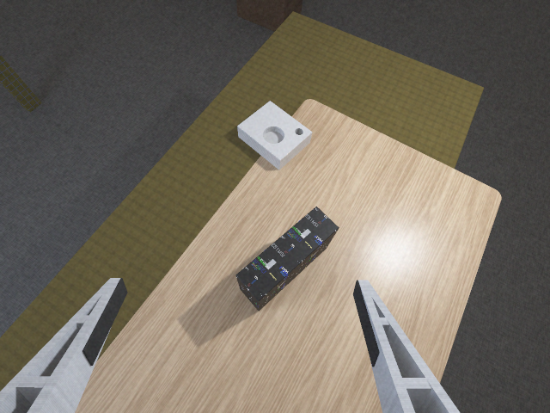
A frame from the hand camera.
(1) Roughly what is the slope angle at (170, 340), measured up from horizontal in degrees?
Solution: 0°
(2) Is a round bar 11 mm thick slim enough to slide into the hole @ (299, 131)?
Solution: yes
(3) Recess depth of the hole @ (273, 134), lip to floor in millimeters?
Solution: 15 mm
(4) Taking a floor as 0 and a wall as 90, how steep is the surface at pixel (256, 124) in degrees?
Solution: 0°
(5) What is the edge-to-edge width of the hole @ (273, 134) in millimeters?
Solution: 42 mm
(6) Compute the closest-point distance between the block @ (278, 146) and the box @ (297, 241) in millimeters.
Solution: 132 mm
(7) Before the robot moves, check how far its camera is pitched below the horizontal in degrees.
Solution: 64°
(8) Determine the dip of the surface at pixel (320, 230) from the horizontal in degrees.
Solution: 0°
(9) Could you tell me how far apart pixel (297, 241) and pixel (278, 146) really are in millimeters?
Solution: 220 mm
